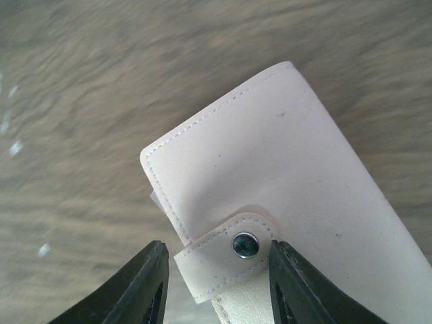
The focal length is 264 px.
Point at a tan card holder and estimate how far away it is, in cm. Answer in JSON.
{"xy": [270, 155], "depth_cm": 9.5}
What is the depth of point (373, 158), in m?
0.10
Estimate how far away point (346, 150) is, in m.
0.09
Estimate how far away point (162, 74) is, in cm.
13.0
